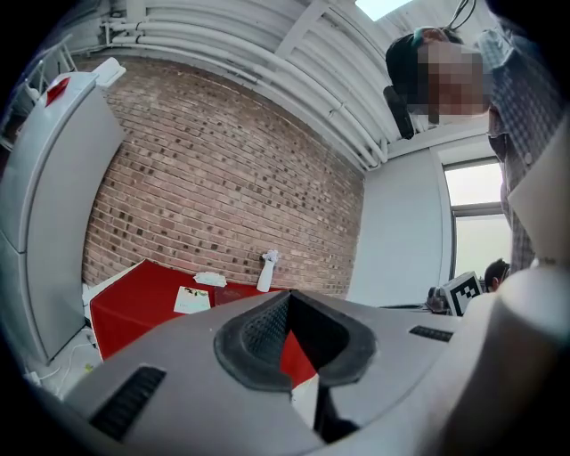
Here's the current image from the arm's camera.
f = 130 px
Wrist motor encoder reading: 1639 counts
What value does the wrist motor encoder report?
The wrist motor encoder reports 1639 counts.
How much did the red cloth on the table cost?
The photo can't show its price.
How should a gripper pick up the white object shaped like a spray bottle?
Grip it gently around its body and keep it upright while lifting.
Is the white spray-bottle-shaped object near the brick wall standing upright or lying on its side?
It is standing upright.
Q: distance between point (179, 141) and point (256, 186)? Measure in centimeters.
71.3 centimeters
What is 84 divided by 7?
It is 12.
